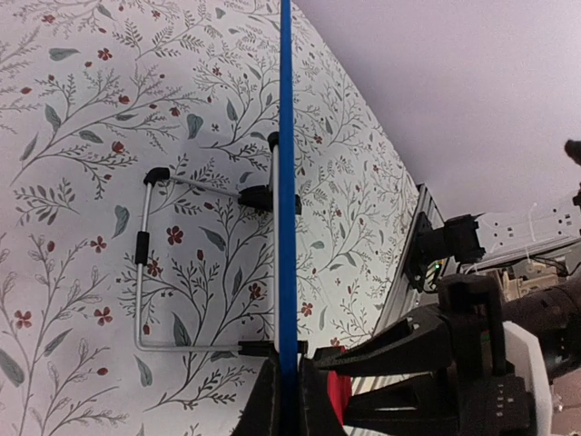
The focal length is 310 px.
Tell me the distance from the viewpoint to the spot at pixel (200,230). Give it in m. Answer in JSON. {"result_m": 0.28}
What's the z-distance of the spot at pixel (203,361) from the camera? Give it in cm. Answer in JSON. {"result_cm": 24}
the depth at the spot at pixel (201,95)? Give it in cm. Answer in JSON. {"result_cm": 32}
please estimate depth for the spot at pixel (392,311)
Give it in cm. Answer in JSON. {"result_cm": 46}
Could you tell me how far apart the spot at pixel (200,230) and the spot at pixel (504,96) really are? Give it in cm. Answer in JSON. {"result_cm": 66}
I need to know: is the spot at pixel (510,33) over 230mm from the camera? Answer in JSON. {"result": true}
